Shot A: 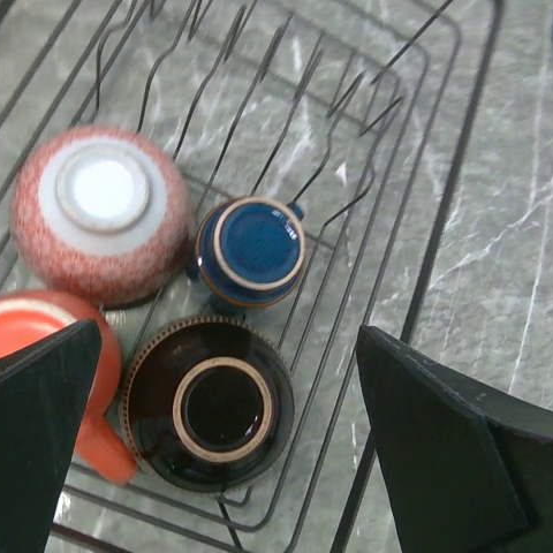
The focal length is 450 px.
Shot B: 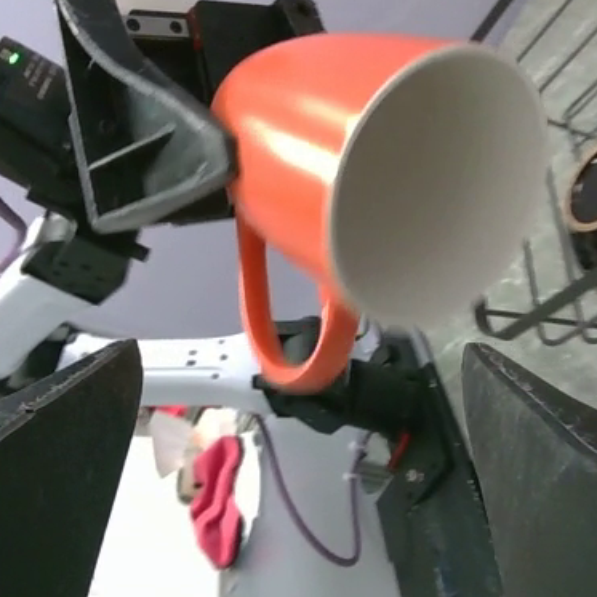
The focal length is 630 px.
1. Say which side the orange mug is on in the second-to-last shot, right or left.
Left
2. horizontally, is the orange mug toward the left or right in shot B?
Right
